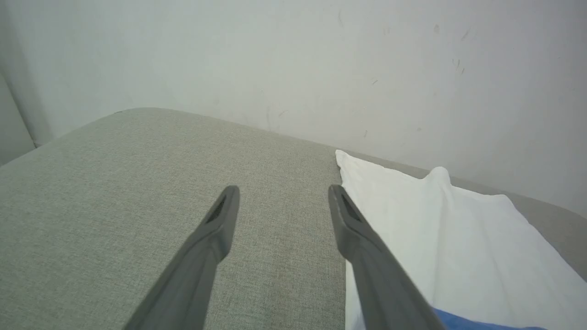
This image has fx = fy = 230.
(1) Give the pixel coordinates of a pale wall. Write 'null' for anything that's not in the picture.
Solution: column 320, row 68
